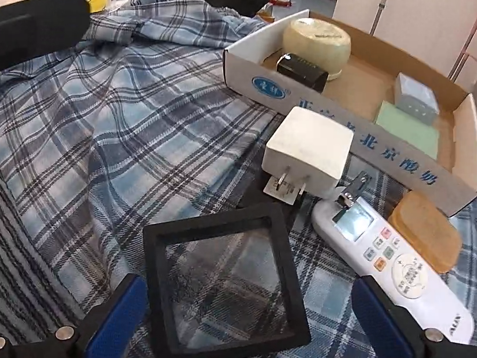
Operator: Is the white charger at (x=310, y=152) small enough across to fit a 19 millimeters opening?
Robot: No
Operator: Of the remote at (x=393, y=260) and the plaid-covered tabletop at (x=80, y=136), which lies nearer to the camera?
Robot: remote
Operator: How far off is the white charger at (x=310, y=152) from whoever took this picture, in mm? Leave out the unit.
Robot: 150
